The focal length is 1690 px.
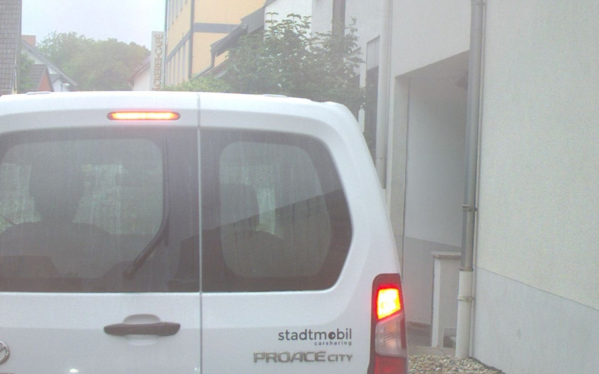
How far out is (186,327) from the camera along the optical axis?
216 inches

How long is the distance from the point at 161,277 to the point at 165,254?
80 millimetres

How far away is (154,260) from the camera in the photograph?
5.53m

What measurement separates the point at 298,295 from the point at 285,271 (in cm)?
9

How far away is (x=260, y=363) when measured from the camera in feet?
18.0

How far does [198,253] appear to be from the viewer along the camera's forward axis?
555 cm

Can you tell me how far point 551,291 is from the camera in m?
11.5

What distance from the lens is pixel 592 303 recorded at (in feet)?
34.0

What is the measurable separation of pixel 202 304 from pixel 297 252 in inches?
14.1

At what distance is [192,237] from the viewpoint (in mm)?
5583

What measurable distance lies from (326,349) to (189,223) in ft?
1.98

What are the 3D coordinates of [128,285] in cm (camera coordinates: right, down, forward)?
(-56, 32, 552)

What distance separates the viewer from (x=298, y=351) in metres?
5.51

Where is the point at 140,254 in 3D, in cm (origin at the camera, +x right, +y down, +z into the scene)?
(-52, 22, 550)

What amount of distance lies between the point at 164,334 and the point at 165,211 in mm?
396

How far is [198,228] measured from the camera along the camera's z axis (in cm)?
552

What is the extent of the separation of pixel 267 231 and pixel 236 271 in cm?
19

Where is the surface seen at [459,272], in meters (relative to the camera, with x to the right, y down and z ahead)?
(1.48, 0.79, 15.68)
